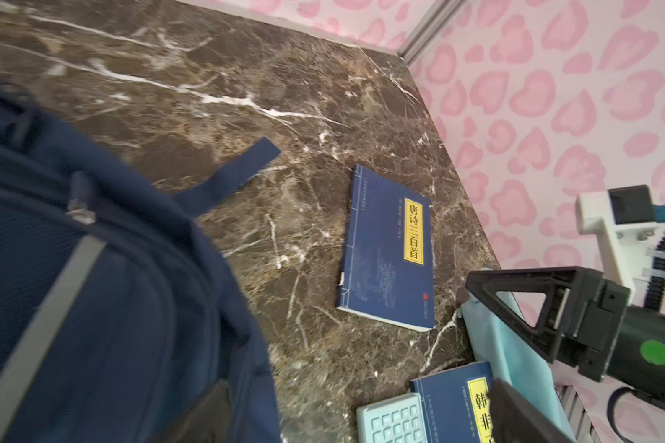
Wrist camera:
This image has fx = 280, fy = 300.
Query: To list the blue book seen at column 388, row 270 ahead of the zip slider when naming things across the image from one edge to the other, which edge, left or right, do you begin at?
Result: right
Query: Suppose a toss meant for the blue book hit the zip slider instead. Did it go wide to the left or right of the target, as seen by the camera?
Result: left
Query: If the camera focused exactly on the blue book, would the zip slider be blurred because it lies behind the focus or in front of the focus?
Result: in front of the focus
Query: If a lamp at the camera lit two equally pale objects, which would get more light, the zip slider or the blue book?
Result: the zip slider
